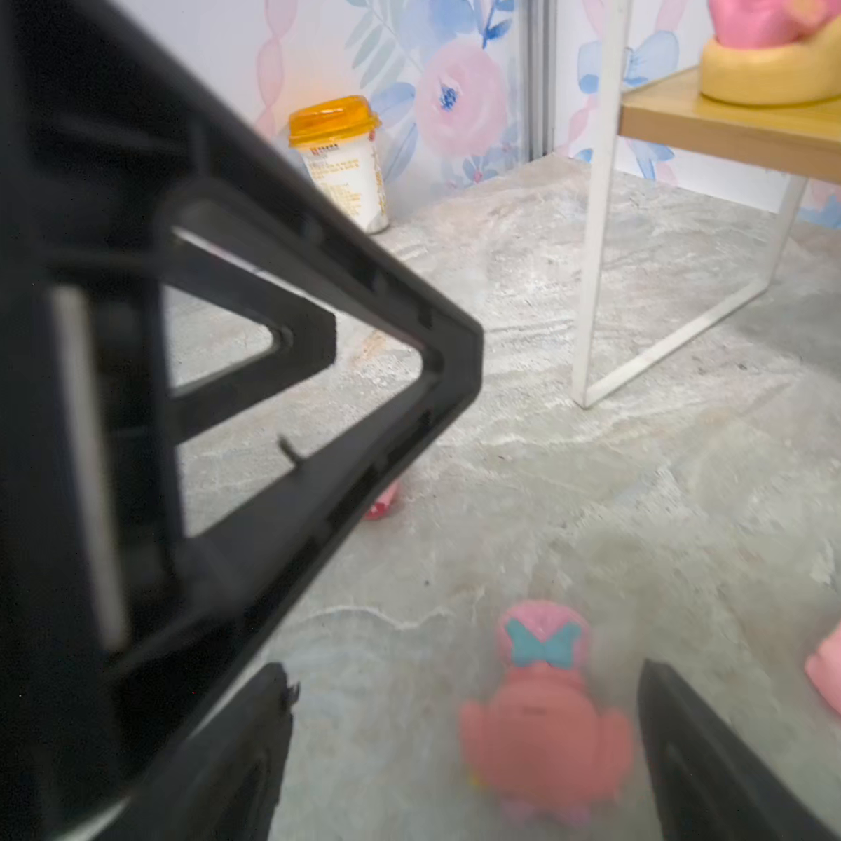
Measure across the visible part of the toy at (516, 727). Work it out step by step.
True size: about 4.7 cm
Edge pixels: (462, 750), (588, 698)
Size in pixels = sqrt((588 - 462)^2 + (750 - 698)^2) = 136 px
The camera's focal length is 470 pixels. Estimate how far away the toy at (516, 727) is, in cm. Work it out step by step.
Distance from the camera = focal length * true size / size in pixels = 470 * 4.7 / 136 = 16.2 cm
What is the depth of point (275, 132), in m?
0.50
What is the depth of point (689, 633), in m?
0.20
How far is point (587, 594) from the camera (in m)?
0.22
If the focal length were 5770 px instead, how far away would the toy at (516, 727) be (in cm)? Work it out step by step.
Distance from the camera = focal length * true size / size in pixels = 5770 * 4.7 / 136 = 199.4 cm
